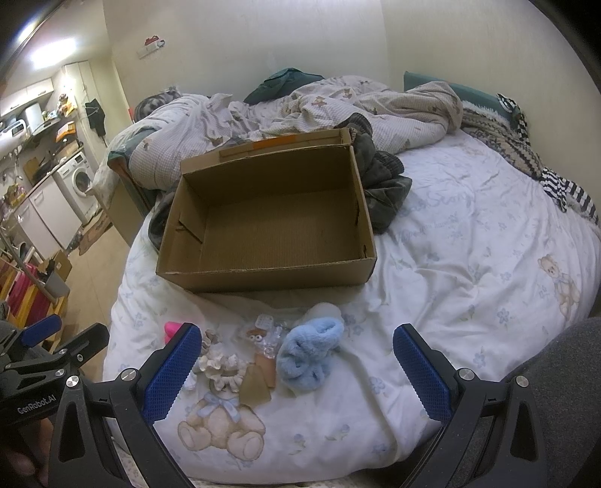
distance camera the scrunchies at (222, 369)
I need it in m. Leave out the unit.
0.243
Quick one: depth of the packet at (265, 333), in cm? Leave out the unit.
28.0
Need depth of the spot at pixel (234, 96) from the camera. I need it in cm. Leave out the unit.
136.0
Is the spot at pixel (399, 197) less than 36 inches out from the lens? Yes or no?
Yes.
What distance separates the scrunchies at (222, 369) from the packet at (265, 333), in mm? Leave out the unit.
72
